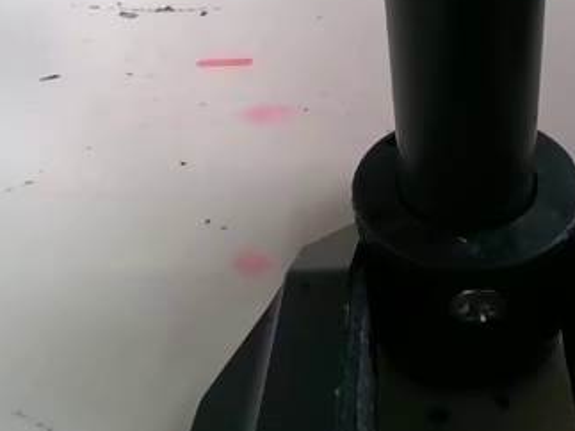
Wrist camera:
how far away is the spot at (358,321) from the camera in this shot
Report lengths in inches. Its depth is about 2.8 in.
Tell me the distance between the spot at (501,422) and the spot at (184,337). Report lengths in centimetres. 4.5 cm or so.
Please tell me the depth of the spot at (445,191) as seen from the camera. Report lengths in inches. It's roughly 2.9 in from the lens.
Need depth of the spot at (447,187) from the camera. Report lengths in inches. Roughly 2.9 in from the viewpoint.
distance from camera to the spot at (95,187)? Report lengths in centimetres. The spot at (95,187) sits about 12.6 cm away.
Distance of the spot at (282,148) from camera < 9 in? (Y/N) Y.
